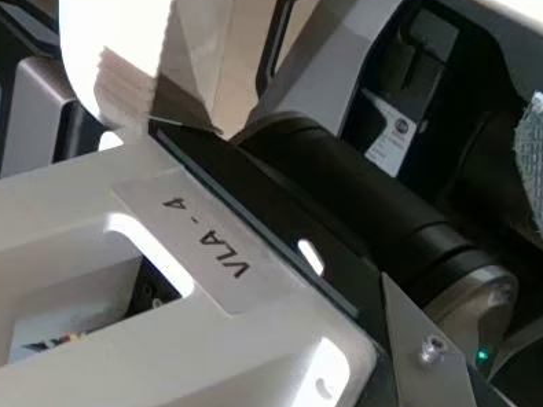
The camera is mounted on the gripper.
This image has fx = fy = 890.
camera to the point at [167, 283] distance pls
(1) 0.459m
(2) 0.217m
1
camera to the point at [201, 304] distance pls
(1) 0.179m
(2) 0.613m
(3) 0.407m
(4) 0.269m
3
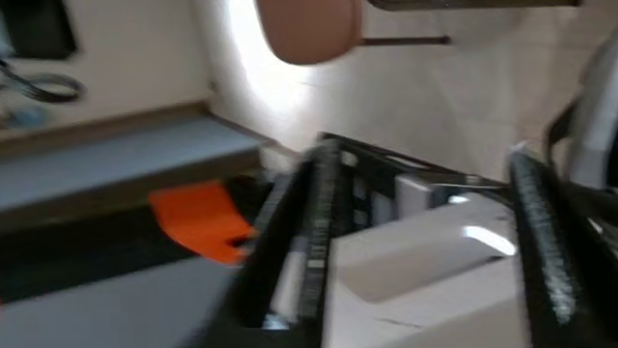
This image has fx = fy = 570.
camera to the point at [92, 167] distance pls
(1) 1.498m
(2) 7.846m
(3) 4.518m
(4) 2.601m
4
camera to the point at [390, 334] distance pls
(1) 0.605m
(2) 0.331m
2
